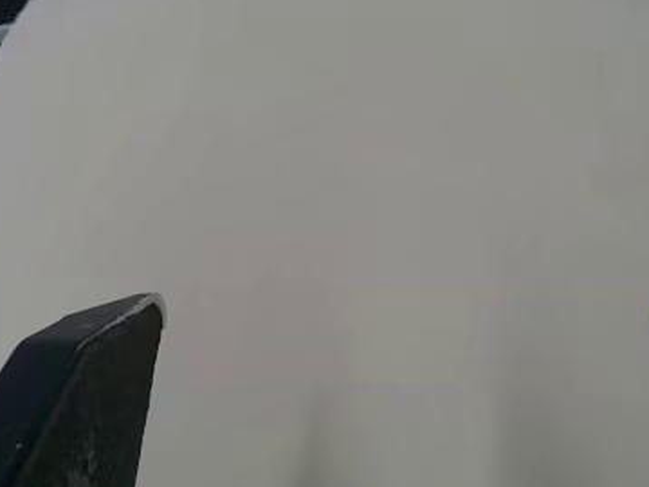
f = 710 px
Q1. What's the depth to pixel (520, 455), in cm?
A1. 14.9 cm

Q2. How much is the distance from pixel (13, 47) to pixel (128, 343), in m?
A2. 0.319 m

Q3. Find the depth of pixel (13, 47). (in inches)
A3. 14.1 in

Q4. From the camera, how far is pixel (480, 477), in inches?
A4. 5.9 in

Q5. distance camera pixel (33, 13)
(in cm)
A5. 37.5 cm

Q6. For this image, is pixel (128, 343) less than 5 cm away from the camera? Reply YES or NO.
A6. NO

